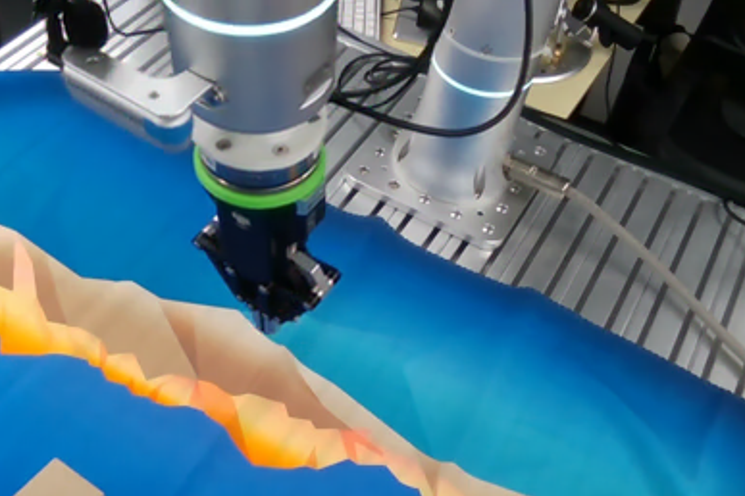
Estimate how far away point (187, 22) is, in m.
0.471
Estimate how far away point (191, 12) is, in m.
0.458
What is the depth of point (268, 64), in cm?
48.0
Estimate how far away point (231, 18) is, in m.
0.451
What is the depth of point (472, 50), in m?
0.983
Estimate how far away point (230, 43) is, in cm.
46.4
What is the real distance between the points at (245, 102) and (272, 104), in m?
0.015
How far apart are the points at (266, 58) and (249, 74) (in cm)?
1.3
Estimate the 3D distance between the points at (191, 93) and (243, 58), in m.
0.052
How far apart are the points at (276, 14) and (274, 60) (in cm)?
3.2
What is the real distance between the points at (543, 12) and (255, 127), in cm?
56.3
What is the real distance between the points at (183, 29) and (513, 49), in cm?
59.2
